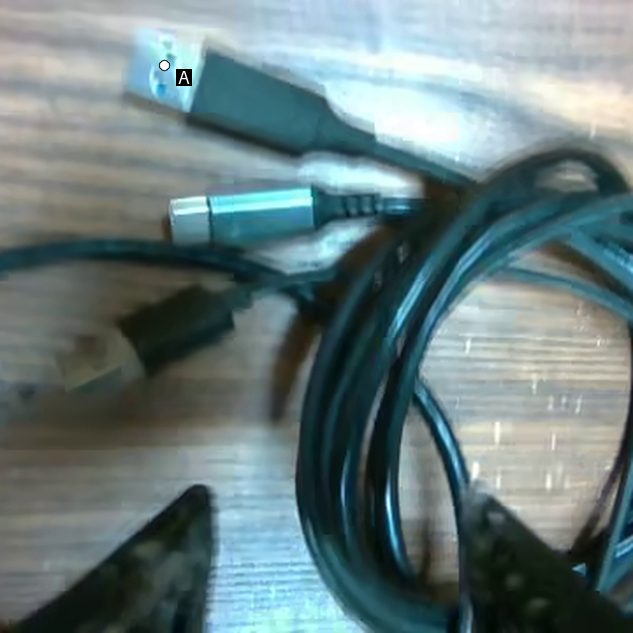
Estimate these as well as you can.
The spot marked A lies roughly 8.9 centimeters from the fingertips.
